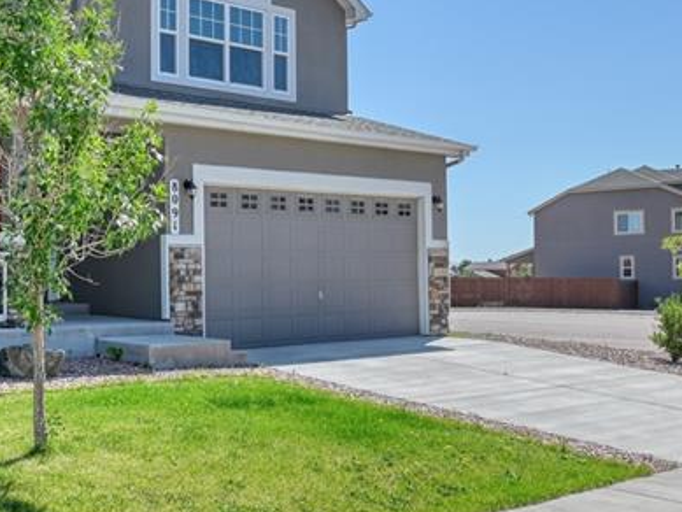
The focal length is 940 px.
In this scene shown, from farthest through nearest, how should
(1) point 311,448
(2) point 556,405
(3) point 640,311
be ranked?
(3) point 640,311, (2) point 556,405, (1) point 311,448

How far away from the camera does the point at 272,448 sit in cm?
791

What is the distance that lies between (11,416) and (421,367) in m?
6.49

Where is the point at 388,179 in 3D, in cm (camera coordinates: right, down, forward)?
(80, -141, 1713)

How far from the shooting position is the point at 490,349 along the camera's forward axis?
15949 millimetres

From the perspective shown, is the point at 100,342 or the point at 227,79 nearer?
the point at 100,342

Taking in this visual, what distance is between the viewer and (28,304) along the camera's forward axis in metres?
6.99

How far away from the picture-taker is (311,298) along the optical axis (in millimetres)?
16212

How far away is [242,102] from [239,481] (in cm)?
1119

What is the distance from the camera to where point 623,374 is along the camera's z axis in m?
13.9

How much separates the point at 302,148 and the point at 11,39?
931 centimetres

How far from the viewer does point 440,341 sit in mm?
17119

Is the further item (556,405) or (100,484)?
(556,405)

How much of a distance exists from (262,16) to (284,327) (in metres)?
6.15

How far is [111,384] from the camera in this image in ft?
34.1

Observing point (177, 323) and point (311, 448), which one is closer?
point (311, 448)

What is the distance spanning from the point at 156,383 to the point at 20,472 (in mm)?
4051

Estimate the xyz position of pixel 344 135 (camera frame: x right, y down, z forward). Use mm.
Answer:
(22, -2060, 15971)

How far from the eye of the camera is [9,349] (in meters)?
11.3

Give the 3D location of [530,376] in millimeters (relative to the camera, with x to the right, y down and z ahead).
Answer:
(2446, 1540, 13237)

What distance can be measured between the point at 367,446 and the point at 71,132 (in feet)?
11.9

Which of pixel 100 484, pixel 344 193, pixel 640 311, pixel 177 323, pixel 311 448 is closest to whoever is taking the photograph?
pixel 100 484

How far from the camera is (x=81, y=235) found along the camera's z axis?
6.96m
